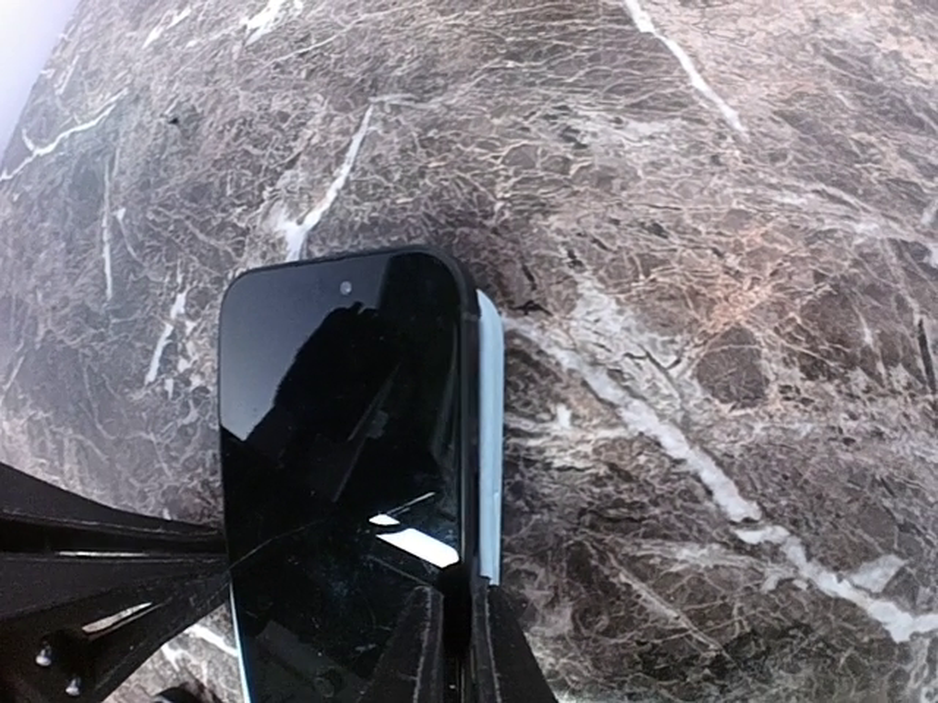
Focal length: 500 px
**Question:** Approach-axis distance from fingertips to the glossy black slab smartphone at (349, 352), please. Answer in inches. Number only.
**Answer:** 1.3

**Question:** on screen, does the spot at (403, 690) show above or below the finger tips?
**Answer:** below

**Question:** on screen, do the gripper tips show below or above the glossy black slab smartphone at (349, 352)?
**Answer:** below

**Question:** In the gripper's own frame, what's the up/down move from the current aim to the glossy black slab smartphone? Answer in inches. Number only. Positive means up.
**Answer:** 1.6

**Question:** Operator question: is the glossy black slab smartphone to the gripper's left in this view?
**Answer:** yes

